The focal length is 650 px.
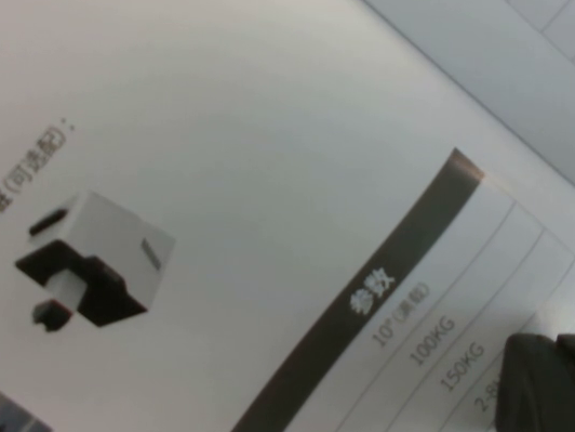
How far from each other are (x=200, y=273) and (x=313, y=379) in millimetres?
28

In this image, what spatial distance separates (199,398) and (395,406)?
0.116 feet

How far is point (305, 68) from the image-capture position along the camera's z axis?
12.2 cm

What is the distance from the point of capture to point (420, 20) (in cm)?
12.7

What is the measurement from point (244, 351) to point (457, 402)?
0.135ft

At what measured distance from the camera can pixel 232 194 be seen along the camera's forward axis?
0.117 meters

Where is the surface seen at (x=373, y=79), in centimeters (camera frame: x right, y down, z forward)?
(1.6, -2.6, 12.5)

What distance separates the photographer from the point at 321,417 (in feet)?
0.380

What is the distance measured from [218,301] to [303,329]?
0.016m

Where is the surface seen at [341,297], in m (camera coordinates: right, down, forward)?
(0.010, 0.015, 0.119)

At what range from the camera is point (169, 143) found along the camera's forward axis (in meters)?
0.116

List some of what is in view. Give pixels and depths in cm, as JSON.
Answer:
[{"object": "page", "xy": [217, 170], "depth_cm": 11.7}]

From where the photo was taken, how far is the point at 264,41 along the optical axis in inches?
4.75

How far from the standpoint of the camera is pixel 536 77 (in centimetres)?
12.8

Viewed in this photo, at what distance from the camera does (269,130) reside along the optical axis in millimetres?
119
